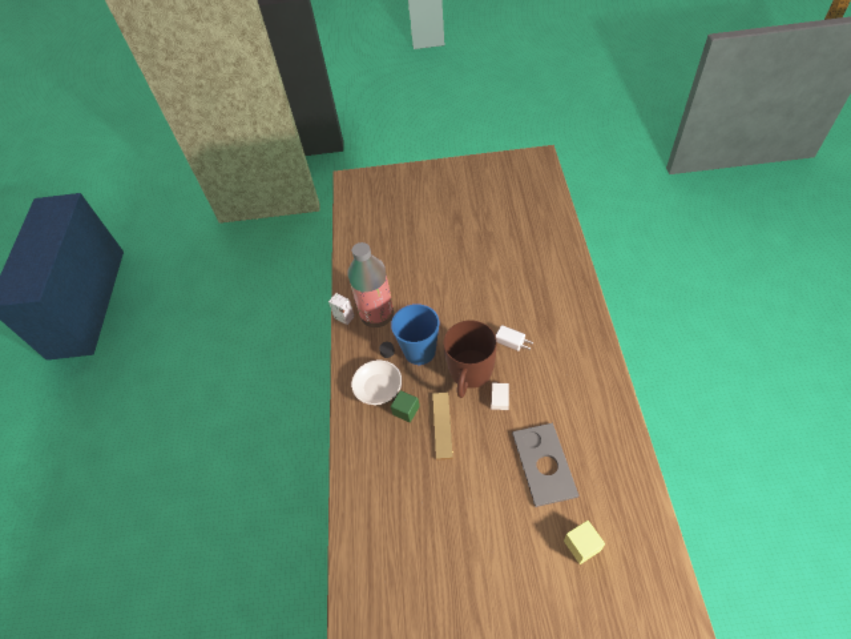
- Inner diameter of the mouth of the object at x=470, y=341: 83 mm
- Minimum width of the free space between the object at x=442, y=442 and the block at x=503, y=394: 69 mm
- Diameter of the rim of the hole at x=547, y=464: 33 mm
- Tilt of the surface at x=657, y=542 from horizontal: 0 degrees
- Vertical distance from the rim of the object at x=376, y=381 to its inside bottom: 16 mm
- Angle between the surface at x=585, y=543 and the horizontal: 1 degree
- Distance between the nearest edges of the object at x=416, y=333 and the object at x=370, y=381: 26 mm
